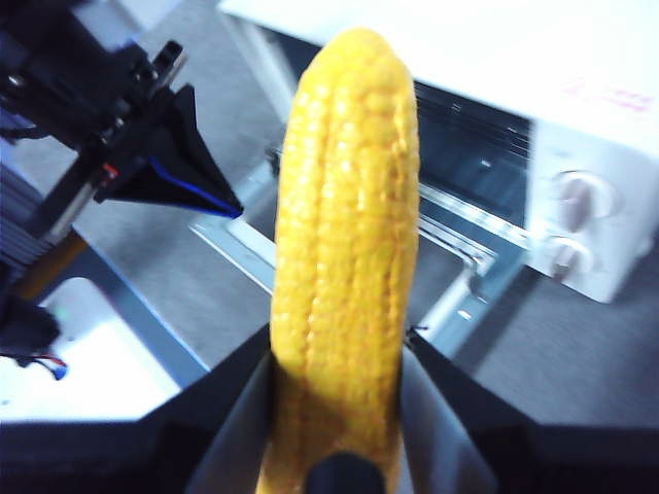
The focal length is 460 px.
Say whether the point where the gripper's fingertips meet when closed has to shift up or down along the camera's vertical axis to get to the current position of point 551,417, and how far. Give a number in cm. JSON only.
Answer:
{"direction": "down", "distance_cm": 10.8}

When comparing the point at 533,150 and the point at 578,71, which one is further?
the point at 533,150

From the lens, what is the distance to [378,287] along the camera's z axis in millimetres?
103

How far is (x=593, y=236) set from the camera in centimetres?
30.6

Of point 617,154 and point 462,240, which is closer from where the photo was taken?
point 617,154

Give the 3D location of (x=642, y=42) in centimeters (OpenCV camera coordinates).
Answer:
(16.9, -11.3, 25.8)

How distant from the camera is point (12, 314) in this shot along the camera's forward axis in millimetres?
494

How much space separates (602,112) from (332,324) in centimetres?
21.5

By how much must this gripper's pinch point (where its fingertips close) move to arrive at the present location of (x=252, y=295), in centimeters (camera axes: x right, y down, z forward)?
(-9.0, 2.8, 36.0)

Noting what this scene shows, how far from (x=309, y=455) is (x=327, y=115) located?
0.08 meters

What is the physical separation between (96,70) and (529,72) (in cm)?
24.9

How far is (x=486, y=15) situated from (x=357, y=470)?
0.30 meters

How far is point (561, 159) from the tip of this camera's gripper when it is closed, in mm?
203

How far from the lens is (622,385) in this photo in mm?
361

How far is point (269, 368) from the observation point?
0.11 m

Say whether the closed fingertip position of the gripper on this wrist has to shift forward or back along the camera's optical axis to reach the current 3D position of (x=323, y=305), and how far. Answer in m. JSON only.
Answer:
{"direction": "back", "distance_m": 0.031}

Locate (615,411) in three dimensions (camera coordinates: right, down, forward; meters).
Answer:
(0.211, 0.126, 0.354)

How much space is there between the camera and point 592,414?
14.03 inches

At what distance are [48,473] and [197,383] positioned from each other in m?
0.04

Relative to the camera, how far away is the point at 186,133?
0.32m

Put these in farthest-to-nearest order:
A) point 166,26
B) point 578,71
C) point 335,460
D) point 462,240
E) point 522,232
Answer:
point 166,26
point 462,240
point 522,232
point 578,71
point 335,460

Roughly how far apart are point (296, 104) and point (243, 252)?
17.12 inches

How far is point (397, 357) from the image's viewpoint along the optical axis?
0.11 metres

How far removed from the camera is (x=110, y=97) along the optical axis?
10.80 inches

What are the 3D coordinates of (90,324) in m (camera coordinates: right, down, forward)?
(-0.279, 0.089, 0.526)

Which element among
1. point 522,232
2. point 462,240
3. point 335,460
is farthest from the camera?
point 462,240
